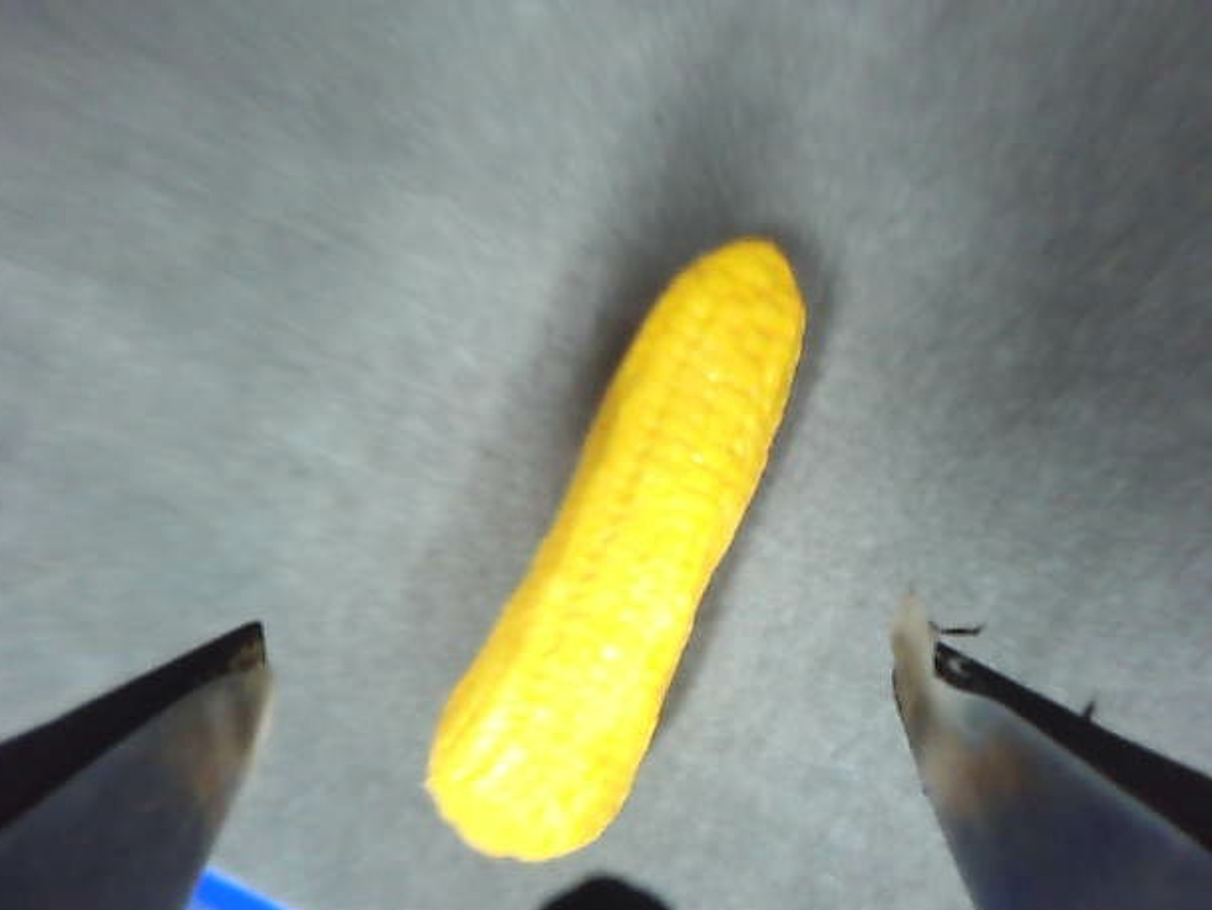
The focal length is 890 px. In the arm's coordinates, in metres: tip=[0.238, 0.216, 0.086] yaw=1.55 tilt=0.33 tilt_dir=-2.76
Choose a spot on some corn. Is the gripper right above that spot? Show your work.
Corn: pixel (625, 548)
Spot straight below the gripper: (611, 604)
Gap right in the image ≈ 0.002 m
Gap up in the image ≈ 0.010 m
Image right, in the arm's axes = (cos(yaw), sin(yaw)) = (cos(1.55), sin(1.55)) = (0.021, 1.000)
Image up, in the arm's axes = (-sin(yaw), cos(yaw)) = (-1.000, 0.021)
Move = gap right × image right + gap up × image up = 0.002 × (0.021, 1.000) + 0.010 × (-1.000, 0.021) = (-0.010, 0.002) m
Target = tip + move = (0.238, 0.216) + (-0.010, 0.002) = (0.228, 0.218) m
Length of the move = √((-0.010)² + 0.002²) = 0.010 m
Lined up (within 0.02 m)? 0.010 < 0.02, so yes
